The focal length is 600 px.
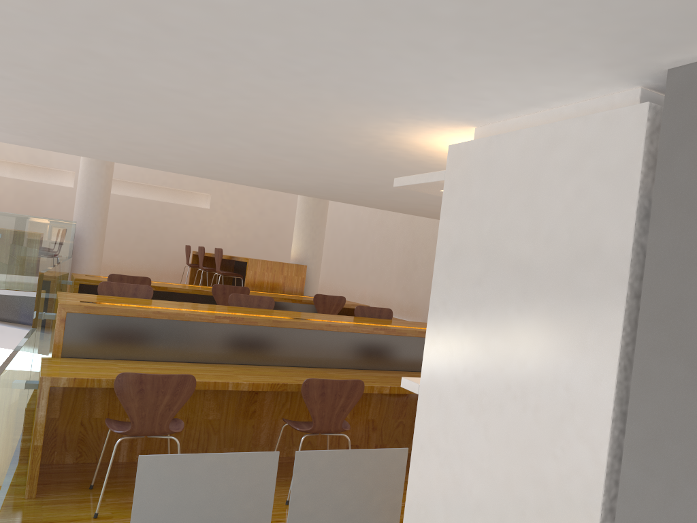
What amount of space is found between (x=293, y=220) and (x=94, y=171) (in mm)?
4069

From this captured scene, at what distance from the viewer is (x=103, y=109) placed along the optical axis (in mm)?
1106

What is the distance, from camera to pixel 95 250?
8.11 meters

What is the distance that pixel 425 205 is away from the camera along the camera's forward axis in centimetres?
195

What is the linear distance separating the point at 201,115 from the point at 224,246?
9924 mm

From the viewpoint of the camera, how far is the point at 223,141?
1277 millimetres

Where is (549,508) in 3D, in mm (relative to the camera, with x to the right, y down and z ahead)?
(223, 273, 668)

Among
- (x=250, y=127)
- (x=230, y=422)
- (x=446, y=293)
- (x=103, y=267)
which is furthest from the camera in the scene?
(x=103, y=267)

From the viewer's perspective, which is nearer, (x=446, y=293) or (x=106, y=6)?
(x=106, y=6)

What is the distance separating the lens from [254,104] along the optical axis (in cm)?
93

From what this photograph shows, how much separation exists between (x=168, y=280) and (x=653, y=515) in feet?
34.1

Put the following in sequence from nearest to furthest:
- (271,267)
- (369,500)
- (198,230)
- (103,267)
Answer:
1. (369,500)
2. (271,267)
3. (103,267)
4. (198,230)

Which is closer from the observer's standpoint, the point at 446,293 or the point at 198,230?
the point at 446,293

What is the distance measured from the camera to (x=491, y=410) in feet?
2.53

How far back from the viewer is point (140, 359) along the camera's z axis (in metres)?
3.69

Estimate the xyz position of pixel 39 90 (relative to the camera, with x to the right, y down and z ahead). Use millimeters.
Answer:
(-519, -287, 1013)

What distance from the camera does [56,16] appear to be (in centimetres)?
66

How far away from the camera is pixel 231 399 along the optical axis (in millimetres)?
3907

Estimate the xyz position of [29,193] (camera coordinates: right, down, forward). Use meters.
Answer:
(-4.96, -1.05, 9.39)

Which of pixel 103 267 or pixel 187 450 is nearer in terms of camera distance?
pixel 187 450

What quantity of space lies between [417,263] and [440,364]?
7.73 metres

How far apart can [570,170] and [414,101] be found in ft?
0.76

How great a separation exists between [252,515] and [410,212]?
1.19 meters
